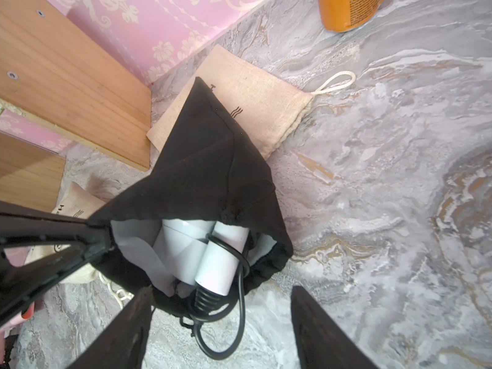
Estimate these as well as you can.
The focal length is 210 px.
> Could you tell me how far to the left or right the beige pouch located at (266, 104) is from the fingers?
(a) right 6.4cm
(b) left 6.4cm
(a)
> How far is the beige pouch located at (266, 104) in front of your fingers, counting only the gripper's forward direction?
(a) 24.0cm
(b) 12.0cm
(a)
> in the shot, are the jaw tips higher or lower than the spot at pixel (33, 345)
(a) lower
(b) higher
(b)
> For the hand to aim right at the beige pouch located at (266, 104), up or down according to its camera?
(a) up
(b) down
(a)
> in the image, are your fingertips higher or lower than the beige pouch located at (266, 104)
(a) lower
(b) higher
(a)
